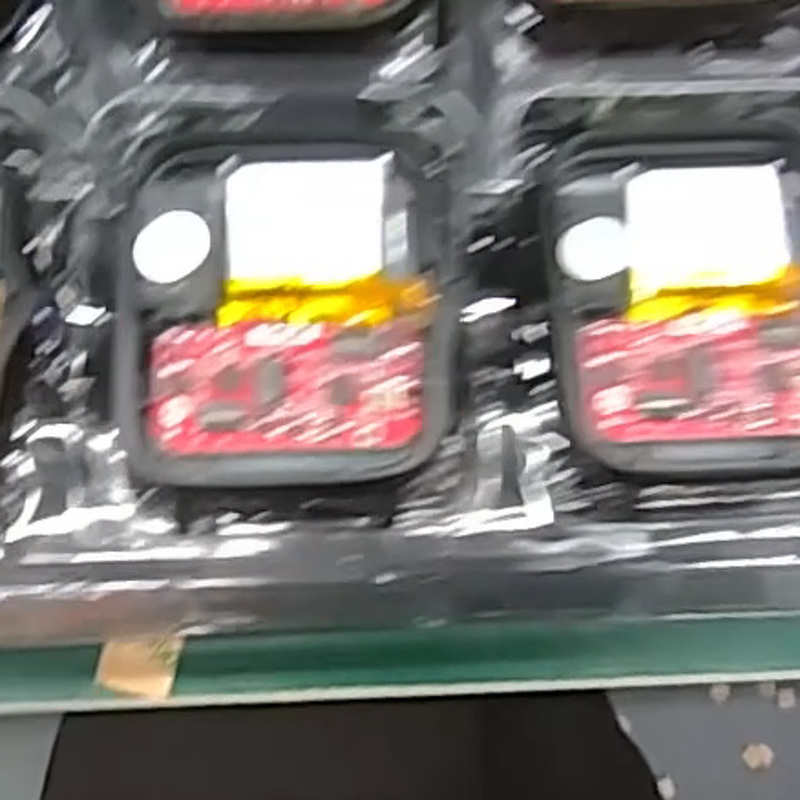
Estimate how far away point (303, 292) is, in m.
0.115
